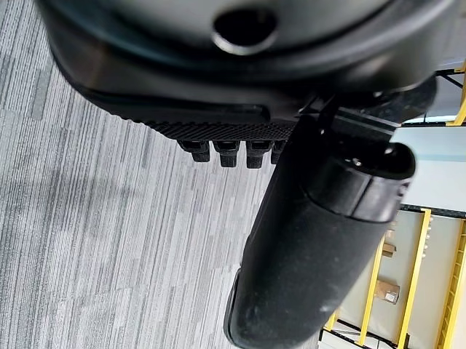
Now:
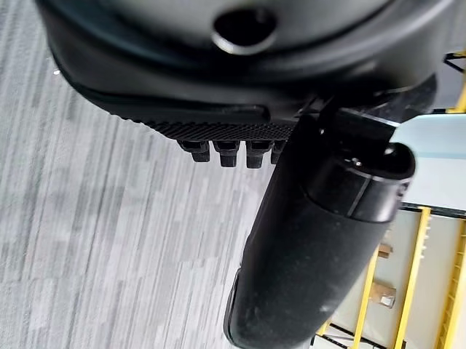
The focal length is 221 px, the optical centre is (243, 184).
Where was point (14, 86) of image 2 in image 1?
[107, 147]
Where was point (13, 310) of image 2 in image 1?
[102, 312]
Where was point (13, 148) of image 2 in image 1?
[106, 192]
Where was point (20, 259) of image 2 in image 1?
[109, 273]
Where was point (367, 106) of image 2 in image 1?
on the gripper
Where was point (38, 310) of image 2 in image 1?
[118, 311]
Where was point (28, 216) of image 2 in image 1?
[115, 240]
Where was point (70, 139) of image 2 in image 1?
[141, 179]
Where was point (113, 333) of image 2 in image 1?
[165, 327]
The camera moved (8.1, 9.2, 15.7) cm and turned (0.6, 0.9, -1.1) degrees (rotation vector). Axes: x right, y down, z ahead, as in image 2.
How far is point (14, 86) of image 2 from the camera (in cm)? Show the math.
In image 1: (107, 147)
Lens distortion: too large to triangulate
Estimated depth ≈ 41.9 cm
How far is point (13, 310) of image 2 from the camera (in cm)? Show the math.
In image 1: (102, 312)
Lens distortion: too large to triangulate
Estimated depth ≈ 47.1 cm
